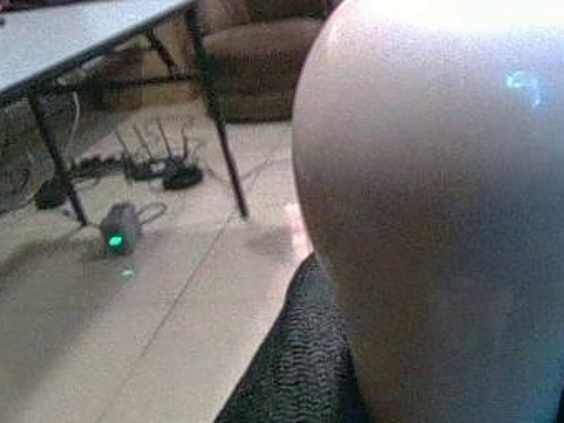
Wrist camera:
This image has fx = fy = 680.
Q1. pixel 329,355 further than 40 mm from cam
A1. yes

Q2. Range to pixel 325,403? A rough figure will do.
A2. 61 mm

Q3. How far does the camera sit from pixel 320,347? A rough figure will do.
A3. 66 mm

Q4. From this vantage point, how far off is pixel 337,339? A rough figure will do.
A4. 66 mm

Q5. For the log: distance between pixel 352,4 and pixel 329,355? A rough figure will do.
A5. 34 mm

